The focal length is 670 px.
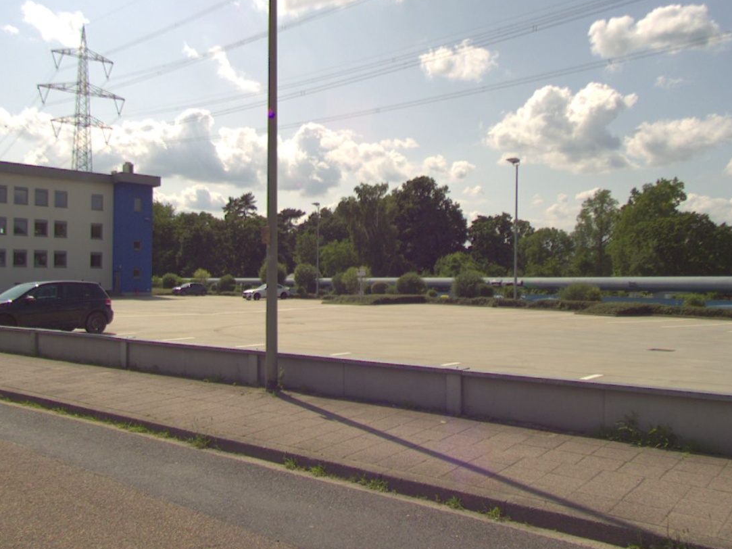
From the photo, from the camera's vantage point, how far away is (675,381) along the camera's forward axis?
1037cm

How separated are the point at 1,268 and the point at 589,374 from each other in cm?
6494

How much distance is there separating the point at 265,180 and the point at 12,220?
65.0m

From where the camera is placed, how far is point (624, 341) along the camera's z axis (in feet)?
62.3

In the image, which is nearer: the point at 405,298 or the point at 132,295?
the point at 405,298

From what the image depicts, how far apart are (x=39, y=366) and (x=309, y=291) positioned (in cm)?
5083

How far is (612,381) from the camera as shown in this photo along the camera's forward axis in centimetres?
1024

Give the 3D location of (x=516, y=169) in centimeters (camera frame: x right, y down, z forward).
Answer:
(858, -587, 3915)

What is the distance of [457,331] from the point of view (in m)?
21.8

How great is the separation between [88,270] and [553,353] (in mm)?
63777

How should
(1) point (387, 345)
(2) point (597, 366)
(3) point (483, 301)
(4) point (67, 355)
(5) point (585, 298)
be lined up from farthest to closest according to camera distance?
(3) point (483, 301)
(5) point (585, 298)
(1) point (387, 345)
(2) point (597, 366)
(4) point (67, 355)

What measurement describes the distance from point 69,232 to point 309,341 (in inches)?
2326

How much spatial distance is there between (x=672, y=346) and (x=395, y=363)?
29.5 ft

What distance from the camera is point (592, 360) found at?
1377 centimetres

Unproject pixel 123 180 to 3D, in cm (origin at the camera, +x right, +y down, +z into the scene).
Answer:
(-2573, -959, 6968)

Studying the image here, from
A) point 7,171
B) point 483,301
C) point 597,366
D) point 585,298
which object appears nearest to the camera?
point 597,366

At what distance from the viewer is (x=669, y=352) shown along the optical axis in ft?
53.0

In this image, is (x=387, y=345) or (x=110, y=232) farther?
(x=110, y=232)

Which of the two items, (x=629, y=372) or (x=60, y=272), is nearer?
(x=629, y=372)

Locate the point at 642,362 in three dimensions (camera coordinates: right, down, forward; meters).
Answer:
(5.38, 1.66, 13.62)

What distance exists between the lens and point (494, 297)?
142ft

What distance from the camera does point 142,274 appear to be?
71986 mm

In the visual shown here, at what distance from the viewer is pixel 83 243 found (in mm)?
69325
